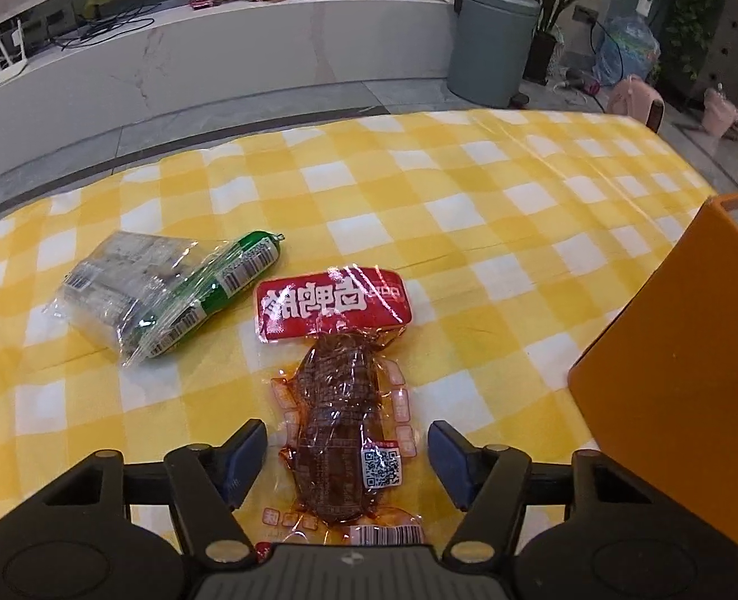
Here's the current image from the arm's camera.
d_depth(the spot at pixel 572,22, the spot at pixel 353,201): 121.5cm
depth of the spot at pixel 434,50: 120.5cm
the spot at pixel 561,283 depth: 21.7cm
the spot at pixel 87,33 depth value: 89.5cm
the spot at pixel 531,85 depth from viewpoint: 140.0cm
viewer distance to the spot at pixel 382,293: 17.2cm
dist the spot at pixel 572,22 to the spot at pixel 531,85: 55.7cm
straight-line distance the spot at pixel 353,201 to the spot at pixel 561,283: 12.9cm
